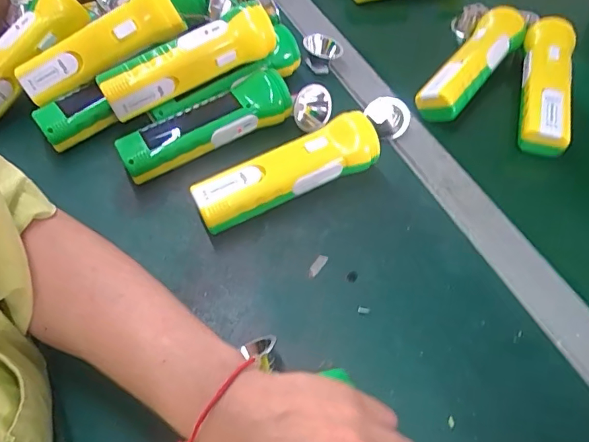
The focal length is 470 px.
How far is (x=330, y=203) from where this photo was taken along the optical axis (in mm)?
422

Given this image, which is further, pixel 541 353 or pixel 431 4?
pixel 431 4

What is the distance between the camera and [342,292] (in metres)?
0.372

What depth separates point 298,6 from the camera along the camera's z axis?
624 millimetres

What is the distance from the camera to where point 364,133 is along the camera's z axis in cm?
41.2

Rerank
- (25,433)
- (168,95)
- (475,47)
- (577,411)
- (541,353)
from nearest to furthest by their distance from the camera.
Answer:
(25,433)
(577,411)
(541,353)
(168,95)
(475,47)

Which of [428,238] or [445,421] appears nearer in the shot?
[445,421]

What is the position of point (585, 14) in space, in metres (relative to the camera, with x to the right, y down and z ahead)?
(0.602, -0.426, 0.974)

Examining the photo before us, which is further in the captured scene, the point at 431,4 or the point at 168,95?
the point at 431,4

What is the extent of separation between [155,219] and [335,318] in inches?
7.05

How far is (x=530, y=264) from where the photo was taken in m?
0.379

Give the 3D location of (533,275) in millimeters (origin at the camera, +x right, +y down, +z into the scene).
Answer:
(189, 43, 374)

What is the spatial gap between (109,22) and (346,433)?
0.405m

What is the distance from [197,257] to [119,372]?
139mm

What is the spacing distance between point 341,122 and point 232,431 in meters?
0.275

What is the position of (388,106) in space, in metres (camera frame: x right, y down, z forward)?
(0.090, -0.109, 0.450)

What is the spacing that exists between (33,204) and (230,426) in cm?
18.8

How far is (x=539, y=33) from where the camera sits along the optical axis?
495mm

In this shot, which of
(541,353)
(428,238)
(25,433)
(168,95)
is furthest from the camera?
(168,95)

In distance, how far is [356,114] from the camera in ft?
1.351

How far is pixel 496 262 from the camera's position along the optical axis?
383 mm

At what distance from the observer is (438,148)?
18.13 inches
